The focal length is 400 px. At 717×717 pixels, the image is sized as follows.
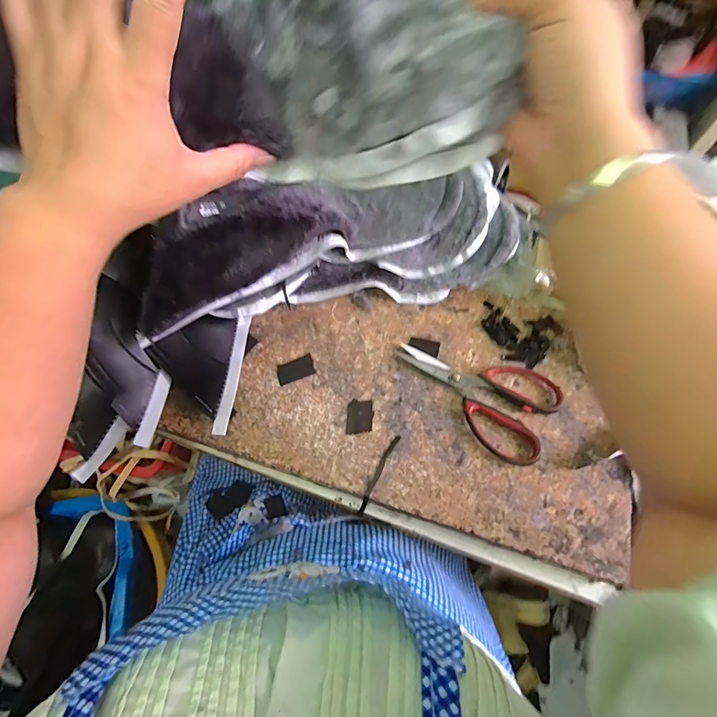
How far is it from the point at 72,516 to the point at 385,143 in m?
0.93

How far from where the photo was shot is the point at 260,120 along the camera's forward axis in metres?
0.24

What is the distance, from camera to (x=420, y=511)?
412 millimetres

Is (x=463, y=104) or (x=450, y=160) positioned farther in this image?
(x=450, y=160)

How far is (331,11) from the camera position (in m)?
0.24

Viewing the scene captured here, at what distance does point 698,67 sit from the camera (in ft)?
4.25

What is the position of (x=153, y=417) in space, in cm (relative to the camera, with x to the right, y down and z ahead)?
(-22.9, 6.7, 43.6)

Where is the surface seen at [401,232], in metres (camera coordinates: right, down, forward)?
(0.052, -0.152, 0.489)

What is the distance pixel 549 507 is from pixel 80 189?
0.46 m

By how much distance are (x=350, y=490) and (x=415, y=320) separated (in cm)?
22.5

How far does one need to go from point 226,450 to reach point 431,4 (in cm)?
40.9

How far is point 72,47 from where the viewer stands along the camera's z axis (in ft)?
0.58

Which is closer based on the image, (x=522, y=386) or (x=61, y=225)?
(x=61, y=225)

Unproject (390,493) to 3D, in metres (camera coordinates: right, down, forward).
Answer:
(0.033, 0.141, 0.417)

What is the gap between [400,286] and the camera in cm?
51.5

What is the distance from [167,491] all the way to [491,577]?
803mm

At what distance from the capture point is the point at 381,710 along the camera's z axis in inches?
7.81

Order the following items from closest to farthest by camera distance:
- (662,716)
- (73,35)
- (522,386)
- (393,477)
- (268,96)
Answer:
(662,716), (73,35), (268,96), (393,477), (522,386)

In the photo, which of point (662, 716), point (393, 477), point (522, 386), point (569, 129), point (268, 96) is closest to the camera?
point (662, 716)

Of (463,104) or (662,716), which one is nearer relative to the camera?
(662,716)

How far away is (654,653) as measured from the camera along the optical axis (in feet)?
0.55

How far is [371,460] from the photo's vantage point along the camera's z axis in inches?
17.04

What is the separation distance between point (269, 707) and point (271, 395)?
0.31 meters
